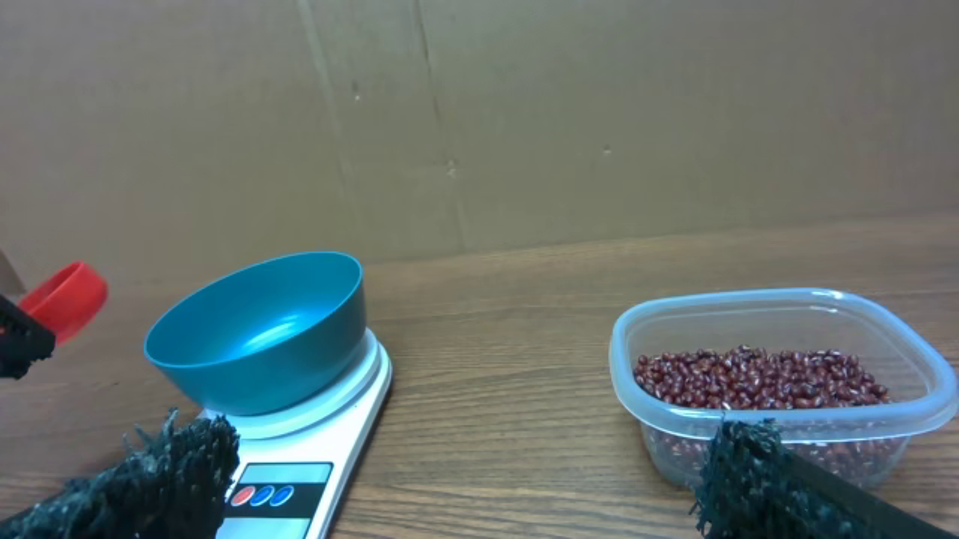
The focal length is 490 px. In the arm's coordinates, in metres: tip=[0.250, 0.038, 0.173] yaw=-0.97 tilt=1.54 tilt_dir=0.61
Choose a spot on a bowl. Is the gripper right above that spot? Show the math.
Bowl: at (258, 361)
Where the gripper would land: below the image
Offset right in the image ≈ -0.162 m
Offset up in the image ≈ 0.183 m
Image right, in the arm's axes = (cos(yaw), sin(yaw)) = (cos(-0.97), sin(-0.97)) = (0.565, -0.825)
Image up, in the arm's axes = (-sin(yaw), cos(yaw)) = (0.825, 0.565)
Move = offset right × image right + offset up × image up = -0.162 × (0.565, -0.825) + 0.183 × (0.825, 0.565) = (0.059, 0.237) m
Target = tip + move = (0.250, 0.038) + (0.059, 0.237) = (0.309, 0.275) m
Length of the move = √(0.059² + 0.237²) = 0.244 m
Lined up (within 0.02 m)? 0.244 ≥ 0.02, so no
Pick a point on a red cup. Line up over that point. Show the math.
Red cup: at (65, 301)
Where the gripper would land: below the image
Offset right in the image ≈ -0.277 m
Offset up in the image ≈ 0.194 m
Image right, in the arm's axes = (cos(yaw), sin(yaw)) = (cos(-0.97), sin(-0.97)) = (0.565, -0.825)
Image up, in the arm's axes = (-sin(yaw), cos(yaw)) = (0.825, 0.565)
Move = offset right × image right + offset up × image up = -0.277 × (0.565, -0.825) + 0.194 × (0.825, 0.565) = (0.004, 0.338) m
Target = tip + move = (0.250, 0.038) + (0.004, 0.338) = (0.254, 0.376) m
Length of the move = √(0.004² + 0.338²) = 0.338 m
Lined up to begin with (within 0.02 m)? 0.338 ≥ 0.02, so no
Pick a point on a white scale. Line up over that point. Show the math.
White scale: at (304, 440)
Where the gripper would land: below the image
Offset right in the image ≈ -0.154 m
Offset up in the image ≈ 0.183 m
Image right, in the arm's axes = (cos(yaw), sin(yaw)) = (cos(-0.97), sin(-0.97)) = (0.565, -0.825)
Image up, in the arm's axes = (-sin(yaw), cos(yaw)) = (0.825, 0.565)
Move = offset right × image right + offset up × image up = -0.154 × (0.565, -0.825) + 0.183 × (0.825, 0.565) = (0.064, 0.230) m
Target = tip + move = (0.250, 0.038) + (0.064, 0.230) = (0.314, 0.268) m
Length of the move = √(0.064² + 0.230²) = 0.239 m
Lined up to begin with (within 0.02 m)? 0.239 ≥ 0.02, so no
